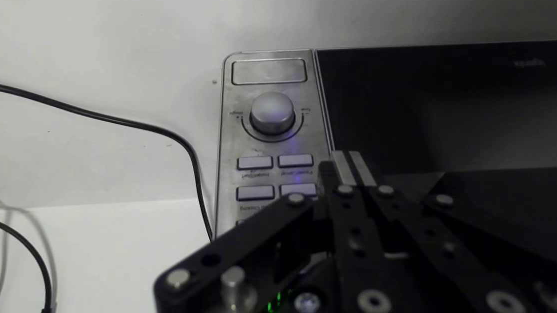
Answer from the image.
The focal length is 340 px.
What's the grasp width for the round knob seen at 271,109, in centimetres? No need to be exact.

Approximately 3 centimetres.

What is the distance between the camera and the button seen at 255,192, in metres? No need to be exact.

Roughly 0.21 metres.

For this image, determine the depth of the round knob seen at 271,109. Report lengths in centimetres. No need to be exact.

Close to 24 centimetres.

